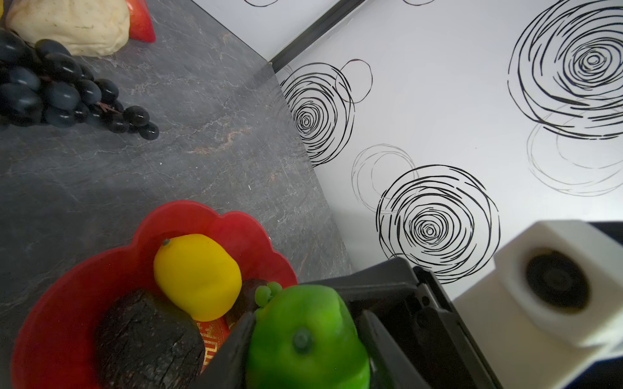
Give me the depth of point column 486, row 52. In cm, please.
Around 56 cm.
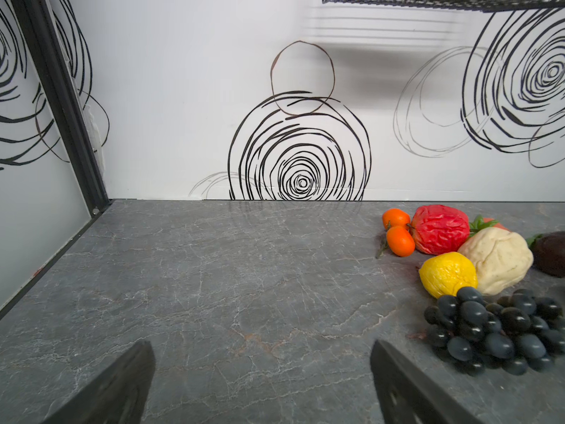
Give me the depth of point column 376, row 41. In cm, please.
Around 44 cm.
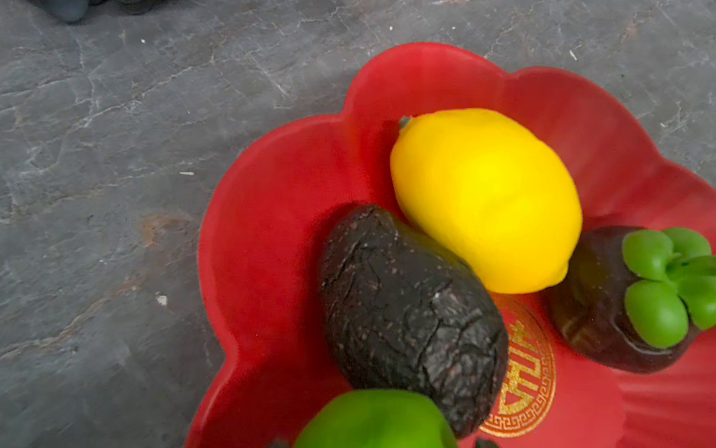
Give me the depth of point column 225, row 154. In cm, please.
Around 19 cm.
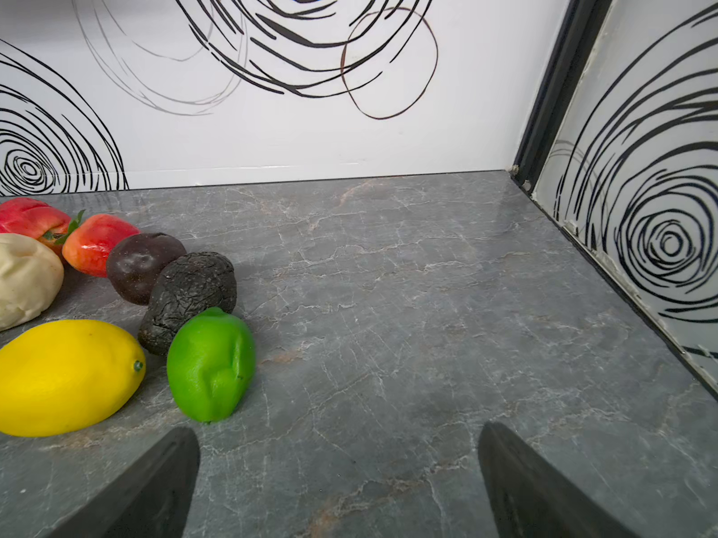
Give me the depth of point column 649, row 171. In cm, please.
Around 31 cm.
